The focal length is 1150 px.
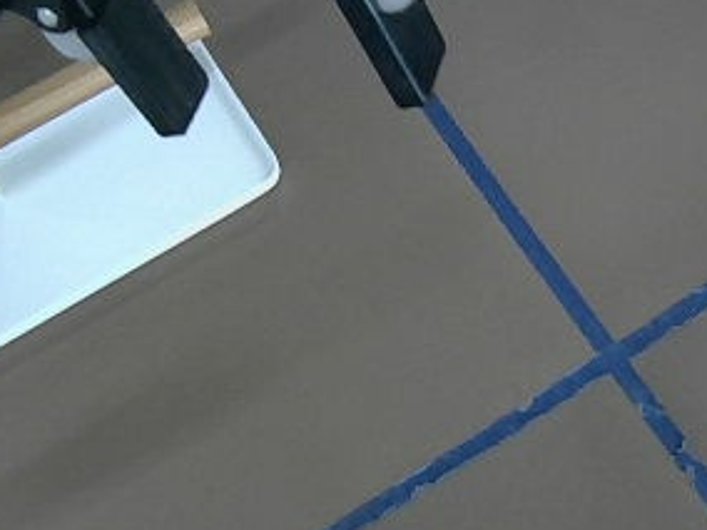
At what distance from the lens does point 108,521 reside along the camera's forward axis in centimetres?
50.9

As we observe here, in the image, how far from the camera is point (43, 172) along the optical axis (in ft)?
1.903

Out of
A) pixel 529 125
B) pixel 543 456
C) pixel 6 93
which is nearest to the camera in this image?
pixel 543 456

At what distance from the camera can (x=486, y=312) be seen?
20.41 inches

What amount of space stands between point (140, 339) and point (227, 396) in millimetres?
50

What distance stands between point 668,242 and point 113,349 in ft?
0.848

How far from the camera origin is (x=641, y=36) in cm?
56.1

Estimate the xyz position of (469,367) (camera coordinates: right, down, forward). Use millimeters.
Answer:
(52, 45, 510)

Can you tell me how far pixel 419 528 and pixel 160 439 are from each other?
4.84 inches

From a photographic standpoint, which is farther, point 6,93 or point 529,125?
point 6,93

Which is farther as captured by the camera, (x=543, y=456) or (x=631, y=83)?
(x=631, y=83)

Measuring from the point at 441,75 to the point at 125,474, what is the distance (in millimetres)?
240

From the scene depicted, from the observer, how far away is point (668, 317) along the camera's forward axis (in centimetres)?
50.5

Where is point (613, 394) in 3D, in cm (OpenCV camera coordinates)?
(11.4, 5.7, 49.5)

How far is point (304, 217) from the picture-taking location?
55.1 cm

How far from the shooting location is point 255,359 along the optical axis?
52.7 cm

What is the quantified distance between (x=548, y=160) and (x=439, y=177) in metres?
0.053

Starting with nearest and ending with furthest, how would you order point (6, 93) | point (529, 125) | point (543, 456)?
point (543, 456), point (529, 125), point (6, 93)

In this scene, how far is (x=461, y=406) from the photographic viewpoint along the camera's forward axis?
0.503m

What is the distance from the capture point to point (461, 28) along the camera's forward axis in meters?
0.578

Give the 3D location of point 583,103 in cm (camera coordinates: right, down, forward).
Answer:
(11.1, -7.8, 55.2)

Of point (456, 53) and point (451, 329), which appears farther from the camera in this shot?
point (456, 53)

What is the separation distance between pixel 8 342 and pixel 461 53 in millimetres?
254
